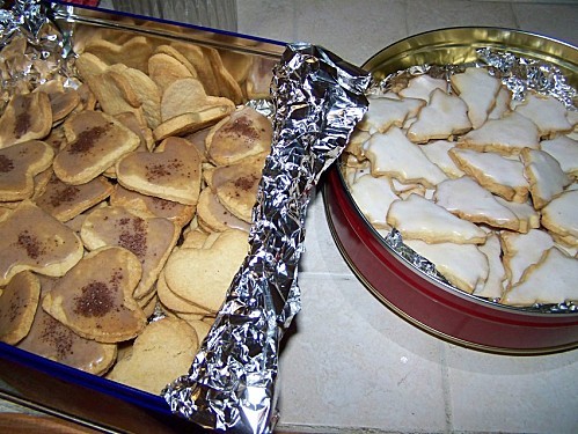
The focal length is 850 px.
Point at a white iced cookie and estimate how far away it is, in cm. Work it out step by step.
Position in the image: (431, 222)
Edges: (388, 211), (484, 238)
Span in the image = √((484 - 388)² + (238 - 211)²) = 100 px
Physical span ≈ 6.4 cm
Depth = focal length · physical span / span in the image = 850 · 6.4 / 100 = 54.4 cm
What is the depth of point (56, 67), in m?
0.613
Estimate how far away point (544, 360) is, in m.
0.547
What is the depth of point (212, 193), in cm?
54.4
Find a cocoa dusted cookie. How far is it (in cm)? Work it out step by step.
Position in the image: (100, 296)
Edges: (67, 325), (139, 260)
Span in the image = √((139 - 67)² + (325 - 260)²) = 97 px
Physical span ≈ 5.7 cm
Depth = focal length · physical span / span in the image = 850 · 5.7 / 97 = 49.9 cm
